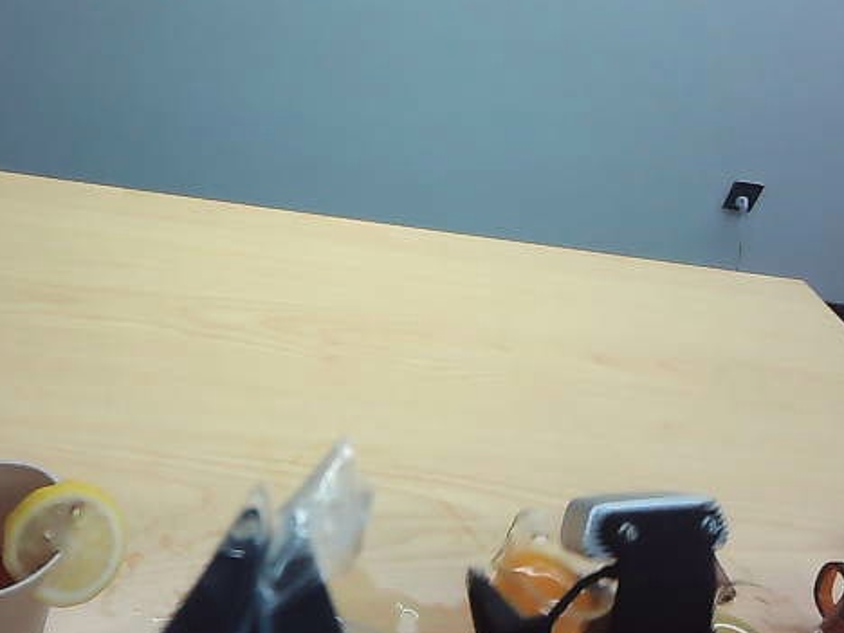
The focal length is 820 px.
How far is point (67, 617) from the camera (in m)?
0.436
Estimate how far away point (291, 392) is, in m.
0.619
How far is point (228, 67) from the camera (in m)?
1.813
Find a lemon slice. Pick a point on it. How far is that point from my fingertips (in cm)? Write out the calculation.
Where the fingertips would meet: pixel (267, 543), depth ≈ 9.5 cm
Lemon slice: pixel (69, 518), depth ≈ 36.9 cm
Ahead = object depth − fingertip depth = 36.9 − 9.5 = 27.4 cm
Right of the fingertips ≈ -11.5 cm
Down from the fingertips ≈ 9.8 cm
Straight-line distance = √(ahead² + right² + down²) = √(27.4² + (-11.5)² + 9.8²) = 31.3 cm
